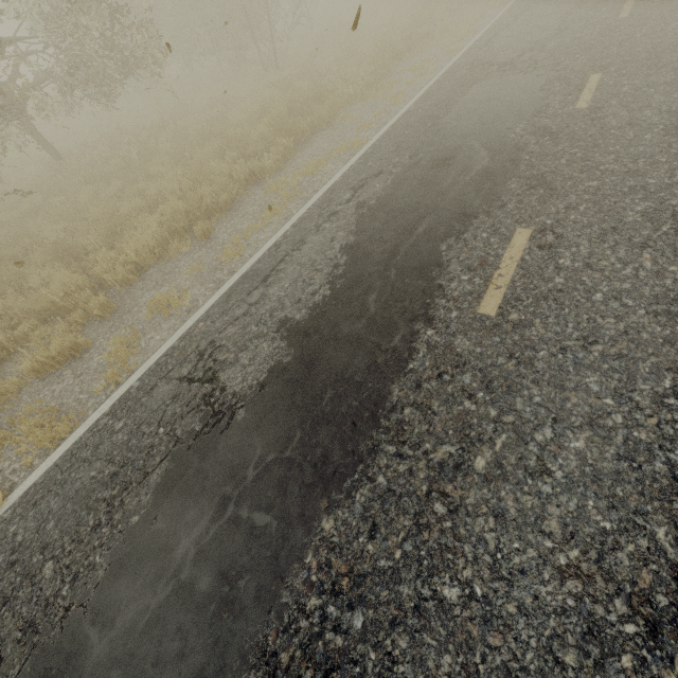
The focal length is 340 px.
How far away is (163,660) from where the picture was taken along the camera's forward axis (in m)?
2.32

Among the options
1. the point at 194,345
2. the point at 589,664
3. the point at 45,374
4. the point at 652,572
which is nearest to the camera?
the point at 589,664

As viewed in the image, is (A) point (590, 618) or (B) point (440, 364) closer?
(A) point (590, 618)

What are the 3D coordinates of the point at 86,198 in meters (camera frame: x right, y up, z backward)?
(-6.83, 3.79, -9.16)

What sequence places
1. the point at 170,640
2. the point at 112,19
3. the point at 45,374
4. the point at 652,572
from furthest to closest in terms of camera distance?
the point at 112,19, the point at 45,374, the point at 170,640, the point at 652,572

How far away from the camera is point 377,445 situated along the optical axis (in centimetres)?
290

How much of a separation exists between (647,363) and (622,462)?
94cm

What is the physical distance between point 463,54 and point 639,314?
32.9 ft

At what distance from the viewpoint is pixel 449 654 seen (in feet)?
6.57

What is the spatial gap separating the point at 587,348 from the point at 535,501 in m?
1.48

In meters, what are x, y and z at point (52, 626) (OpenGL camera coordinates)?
(-2.24, -2.25, -2.65)

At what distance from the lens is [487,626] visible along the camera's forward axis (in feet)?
6.68

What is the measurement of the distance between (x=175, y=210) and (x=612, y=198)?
7.53 meters

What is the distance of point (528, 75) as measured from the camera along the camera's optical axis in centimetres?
716

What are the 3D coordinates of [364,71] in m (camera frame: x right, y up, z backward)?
(0.78, 8.08, -10.24)

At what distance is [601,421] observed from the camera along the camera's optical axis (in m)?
2.61

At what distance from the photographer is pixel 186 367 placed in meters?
4.19

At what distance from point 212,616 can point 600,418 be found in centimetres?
322

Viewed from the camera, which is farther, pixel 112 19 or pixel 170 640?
pixel 112 19

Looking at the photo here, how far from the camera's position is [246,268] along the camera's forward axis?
5.33 m

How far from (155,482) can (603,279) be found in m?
4.85

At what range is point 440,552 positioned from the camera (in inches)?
91.4

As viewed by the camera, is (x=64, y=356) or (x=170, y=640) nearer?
(x=170, y=640)
